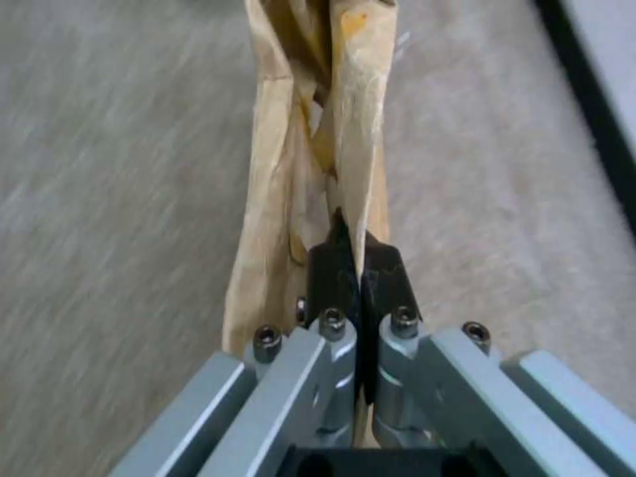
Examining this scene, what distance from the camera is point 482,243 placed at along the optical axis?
338mm

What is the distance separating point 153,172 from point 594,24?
0.77 m

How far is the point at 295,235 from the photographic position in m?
0.14

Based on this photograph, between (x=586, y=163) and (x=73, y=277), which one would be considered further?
(x=586, y=163)

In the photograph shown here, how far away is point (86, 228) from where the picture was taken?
0.530ft

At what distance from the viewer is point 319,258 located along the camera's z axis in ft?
0.39

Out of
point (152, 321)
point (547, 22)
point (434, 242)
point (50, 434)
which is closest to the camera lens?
point (50, 434)

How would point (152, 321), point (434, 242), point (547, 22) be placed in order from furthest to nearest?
1. point (547, 22)
2. point (434, 242)
3. point (152, 321)

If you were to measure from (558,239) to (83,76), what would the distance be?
53.0 centimetres

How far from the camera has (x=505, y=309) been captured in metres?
0.32

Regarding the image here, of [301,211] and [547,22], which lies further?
[547,22]

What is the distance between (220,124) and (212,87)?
0.02 meters

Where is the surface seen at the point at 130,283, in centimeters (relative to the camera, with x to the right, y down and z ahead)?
(-9.6, 1.6, 16.3)

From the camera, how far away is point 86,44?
0.19m

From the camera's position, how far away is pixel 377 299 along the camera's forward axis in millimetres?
104

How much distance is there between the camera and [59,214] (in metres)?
0.16

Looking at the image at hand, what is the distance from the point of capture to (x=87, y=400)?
0.14m

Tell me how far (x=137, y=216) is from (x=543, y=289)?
417 mm

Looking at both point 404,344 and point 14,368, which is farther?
point 14,368

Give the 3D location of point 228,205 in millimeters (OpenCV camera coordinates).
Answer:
(-57, -17, 204)

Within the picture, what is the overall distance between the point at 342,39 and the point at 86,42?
0.17 m

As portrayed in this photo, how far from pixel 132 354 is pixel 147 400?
18 mm

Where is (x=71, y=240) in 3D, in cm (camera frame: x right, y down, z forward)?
(-12.2, 0.0, 15.7)
